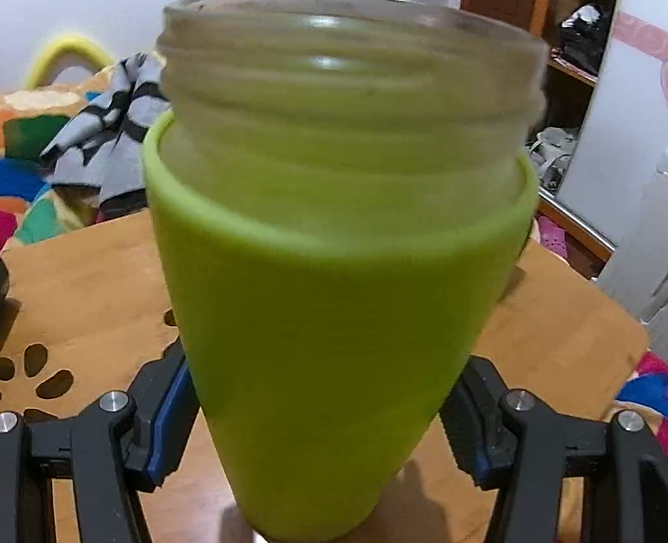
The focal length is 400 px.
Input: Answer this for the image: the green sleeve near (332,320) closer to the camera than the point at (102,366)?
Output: yes
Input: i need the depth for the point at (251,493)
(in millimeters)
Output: 108 millimeters
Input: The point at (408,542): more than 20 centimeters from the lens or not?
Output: no
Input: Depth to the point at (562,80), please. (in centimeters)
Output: 136.0 centimeters
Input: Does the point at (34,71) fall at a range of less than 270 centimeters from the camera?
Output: yes
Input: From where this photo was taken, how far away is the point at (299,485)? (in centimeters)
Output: 9.1 centimeters
